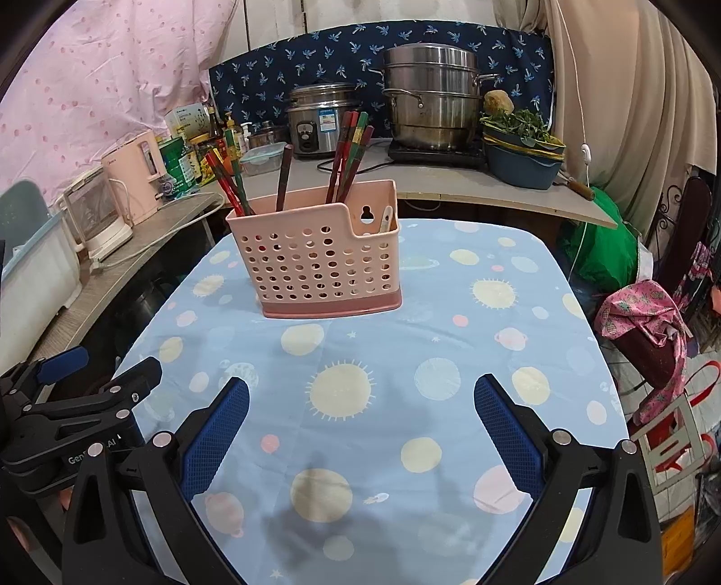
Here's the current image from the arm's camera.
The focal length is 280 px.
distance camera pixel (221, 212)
76.8 centimetres

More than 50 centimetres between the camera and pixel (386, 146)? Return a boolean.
true

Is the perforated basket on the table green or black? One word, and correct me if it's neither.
Pink

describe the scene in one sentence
A gripper with blue pads reaches over a table with a patterned light blue cover and a holed utensil basket, with cooking pots and other kitchen items on the counters behind it.

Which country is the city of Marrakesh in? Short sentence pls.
Marrakesh is in Morocco.

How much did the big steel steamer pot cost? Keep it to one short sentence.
Can't tell its price from a photo.

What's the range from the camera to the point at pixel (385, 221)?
32.3 centimetres

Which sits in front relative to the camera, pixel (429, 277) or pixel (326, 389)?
pixel (326, 389)

